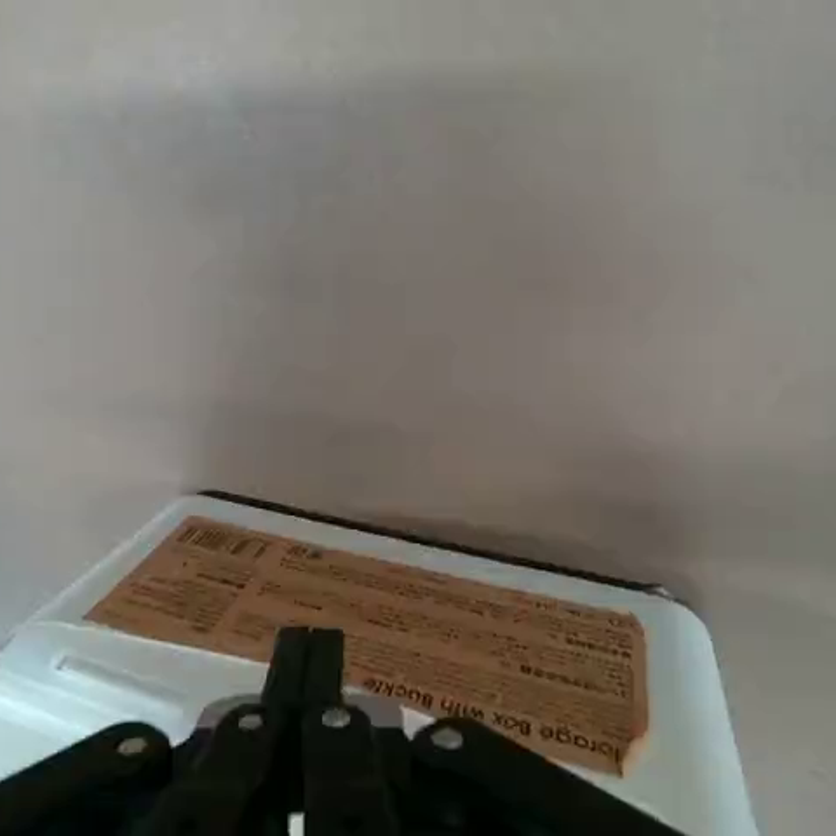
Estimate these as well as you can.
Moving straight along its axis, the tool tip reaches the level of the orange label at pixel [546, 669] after 25 millimetres.
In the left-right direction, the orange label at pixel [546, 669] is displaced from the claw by 61 millimetres to the right.
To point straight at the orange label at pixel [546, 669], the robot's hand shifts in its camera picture down.
